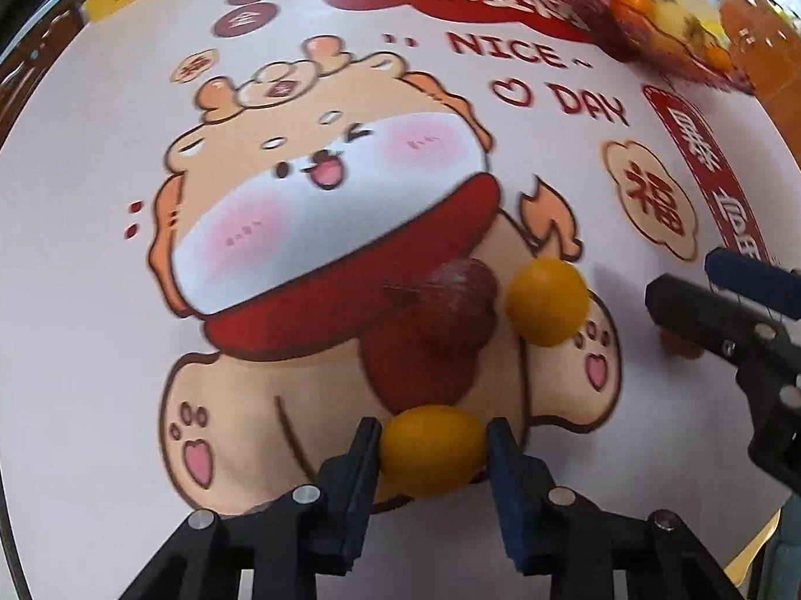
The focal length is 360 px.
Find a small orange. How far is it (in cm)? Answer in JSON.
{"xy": [431, 449], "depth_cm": 10.1}
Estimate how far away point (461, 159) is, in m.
0.156
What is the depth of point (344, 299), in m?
0.133
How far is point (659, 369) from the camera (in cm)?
15.3
